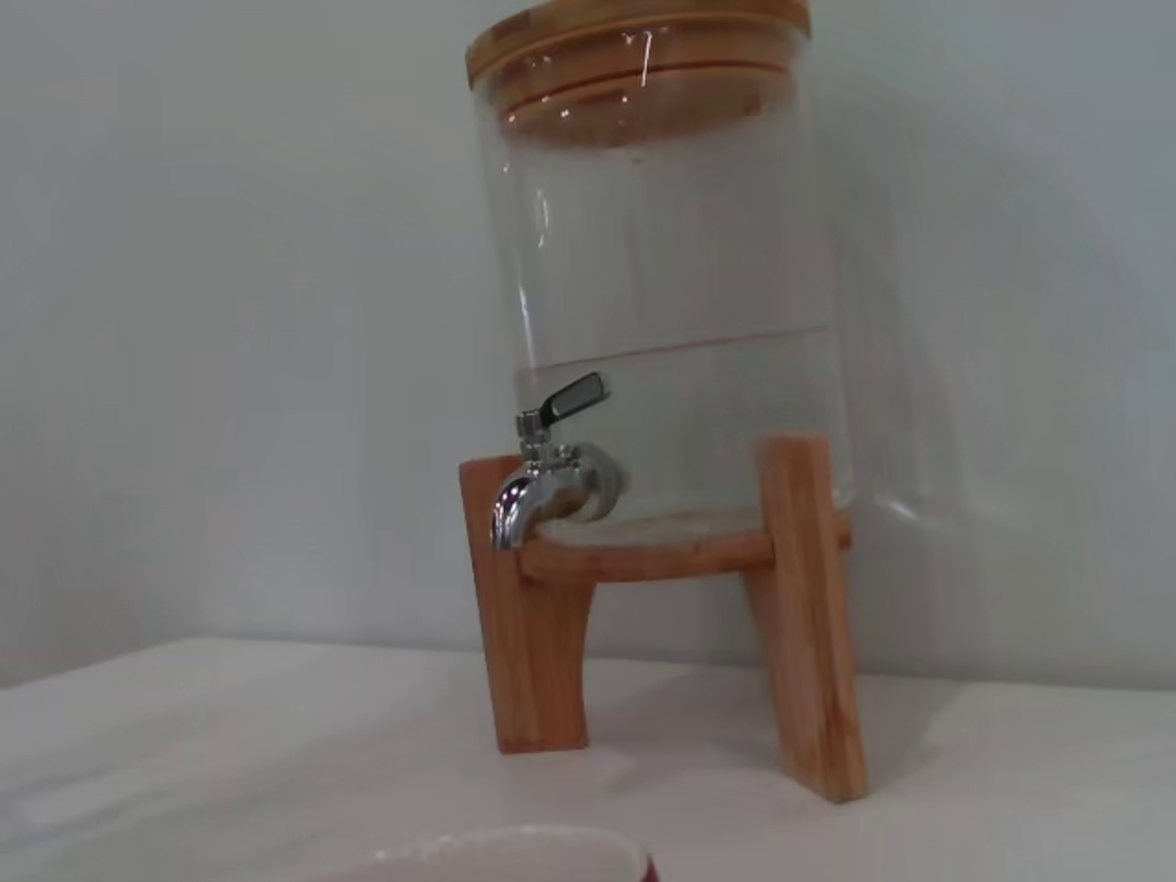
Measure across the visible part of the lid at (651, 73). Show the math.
Actual size ≈ 13.6 cm
Opposite edges: (469, 73), (791, 73)
Size in the image = 791 - 469 = 322 px
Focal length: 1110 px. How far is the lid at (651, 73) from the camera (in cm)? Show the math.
Distance = focal length × actual size / size in the image = 1110 × 13.6 / 322 = 46.9 cm
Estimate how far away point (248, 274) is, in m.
0.840
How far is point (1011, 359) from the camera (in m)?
0.528
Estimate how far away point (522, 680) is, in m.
0.524
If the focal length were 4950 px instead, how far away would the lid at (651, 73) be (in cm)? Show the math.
Distance = focal length × actual size / size in the image = 4950 × 13.6 / 322 = 209.1 cm
